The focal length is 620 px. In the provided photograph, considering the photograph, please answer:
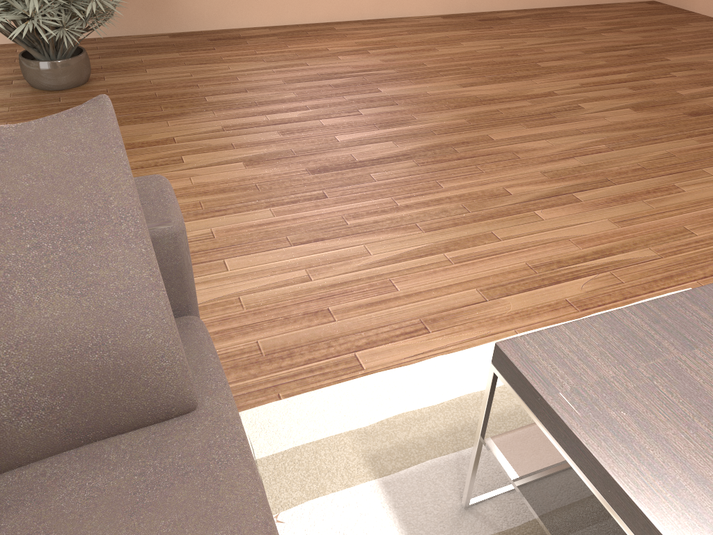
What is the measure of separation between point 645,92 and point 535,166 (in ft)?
5.39

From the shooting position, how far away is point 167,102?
12.8 ft

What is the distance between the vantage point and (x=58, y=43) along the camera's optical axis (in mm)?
3894

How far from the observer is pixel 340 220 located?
9.04 ft

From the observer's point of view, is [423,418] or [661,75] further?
[661,75]

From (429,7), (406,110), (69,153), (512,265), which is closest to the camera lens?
(69,153)

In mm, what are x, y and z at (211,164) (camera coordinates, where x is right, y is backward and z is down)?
(-747, -3178, -529)

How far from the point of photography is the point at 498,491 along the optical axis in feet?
5.28

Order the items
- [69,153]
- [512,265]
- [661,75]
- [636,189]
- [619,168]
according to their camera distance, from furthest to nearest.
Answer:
[661,75]
[619,168]
[636,189]
[512,265]
[69,153]

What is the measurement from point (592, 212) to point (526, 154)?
0.64 metres

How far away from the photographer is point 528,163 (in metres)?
3.31

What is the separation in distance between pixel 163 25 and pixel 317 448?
4.55m

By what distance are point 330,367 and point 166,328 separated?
1.02 meters

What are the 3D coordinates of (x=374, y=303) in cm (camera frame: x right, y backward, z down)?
(7, -227, 13)

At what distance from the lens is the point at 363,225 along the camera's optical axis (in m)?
2.73

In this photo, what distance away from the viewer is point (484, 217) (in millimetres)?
2814

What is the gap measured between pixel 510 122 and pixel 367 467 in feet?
8.88

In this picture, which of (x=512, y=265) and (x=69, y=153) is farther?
(x=512, y=265)

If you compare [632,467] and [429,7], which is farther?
[429,7]

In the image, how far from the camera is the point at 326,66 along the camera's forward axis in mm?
4598

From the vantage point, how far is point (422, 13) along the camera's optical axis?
601cm

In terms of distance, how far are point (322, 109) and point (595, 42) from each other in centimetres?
293

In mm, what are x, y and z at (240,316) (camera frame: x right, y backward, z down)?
(-410, -2185, 174)
